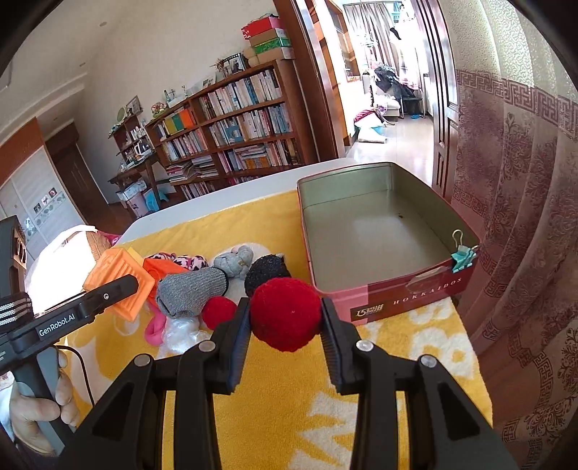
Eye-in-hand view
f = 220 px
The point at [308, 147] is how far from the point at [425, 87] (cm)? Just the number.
353
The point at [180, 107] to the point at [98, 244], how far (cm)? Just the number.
133
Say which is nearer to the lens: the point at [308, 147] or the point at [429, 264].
point at [429, 264]
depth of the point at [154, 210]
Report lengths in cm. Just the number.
266
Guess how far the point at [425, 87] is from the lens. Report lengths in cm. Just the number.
265
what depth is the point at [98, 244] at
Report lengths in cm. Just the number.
105
